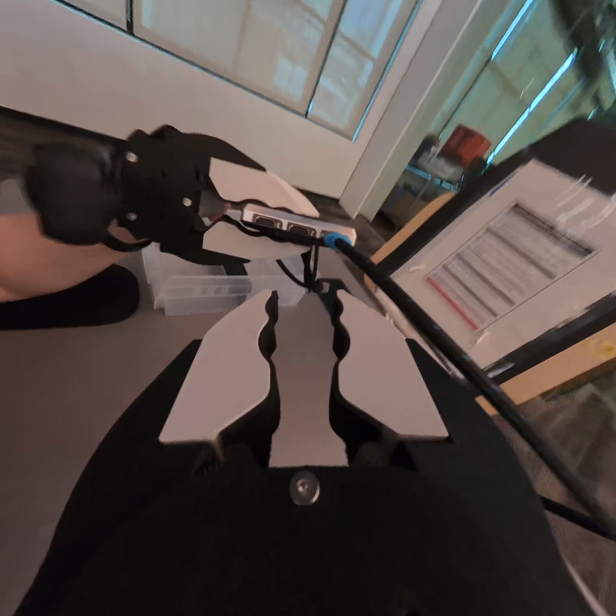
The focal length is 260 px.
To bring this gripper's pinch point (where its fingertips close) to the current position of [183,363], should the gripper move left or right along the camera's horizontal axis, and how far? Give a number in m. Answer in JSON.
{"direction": "left", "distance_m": 0.039}

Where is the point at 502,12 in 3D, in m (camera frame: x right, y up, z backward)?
(1.818, 2.756, -2.414)

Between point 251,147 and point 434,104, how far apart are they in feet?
6.882

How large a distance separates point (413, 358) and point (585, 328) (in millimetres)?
396

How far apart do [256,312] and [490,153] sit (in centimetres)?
593.3

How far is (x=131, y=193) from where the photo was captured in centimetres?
18.6

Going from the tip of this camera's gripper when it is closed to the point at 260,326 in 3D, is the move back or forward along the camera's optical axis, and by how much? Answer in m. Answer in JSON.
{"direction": "back", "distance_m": 0.044}

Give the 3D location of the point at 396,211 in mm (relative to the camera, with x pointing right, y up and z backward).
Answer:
(1263, 1368, -3680)

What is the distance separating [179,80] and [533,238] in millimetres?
2806

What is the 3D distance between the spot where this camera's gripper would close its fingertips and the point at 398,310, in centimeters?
36.8

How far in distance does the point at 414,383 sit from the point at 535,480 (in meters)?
2.185

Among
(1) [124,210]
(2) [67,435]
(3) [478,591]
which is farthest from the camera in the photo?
(2) [67,435]

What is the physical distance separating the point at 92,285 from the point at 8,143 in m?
2.297

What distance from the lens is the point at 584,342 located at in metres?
0.325

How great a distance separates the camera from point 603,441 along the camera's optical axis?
2150 mm

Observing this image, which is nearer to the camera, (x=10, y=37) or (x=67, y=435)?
(x=67, y=435)

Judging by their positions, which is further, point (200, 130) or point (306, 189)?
point (306, 189)

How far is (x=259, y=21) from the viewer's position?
6.894 ft

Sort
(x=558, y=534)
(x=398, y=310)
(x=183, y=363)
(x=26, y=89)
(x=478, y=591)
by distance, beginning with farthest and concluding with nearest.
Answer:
(x=26, y=89) > (x=558, y=534) > (x=398, y=310) > (x=183, y=363) > (x=478, y=591)

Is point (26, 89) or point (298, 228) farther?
point (26, 89)

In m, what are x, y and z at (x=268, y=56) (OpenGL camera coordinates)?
(-0.350, 2.222, -2.282)

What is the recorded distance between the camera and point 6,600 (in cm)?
20.3

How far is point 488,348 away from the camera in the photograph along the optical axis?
38.4cm

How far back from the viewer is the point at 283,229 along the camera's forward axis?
0.639 feet

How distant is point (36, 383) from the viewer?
30.3 cm

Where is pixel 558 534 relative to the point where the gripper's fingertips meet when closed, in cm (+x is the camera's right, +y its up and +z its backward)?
(128.6, -116.8, -118.1)

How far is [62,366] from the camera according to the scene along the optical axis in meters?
0.325
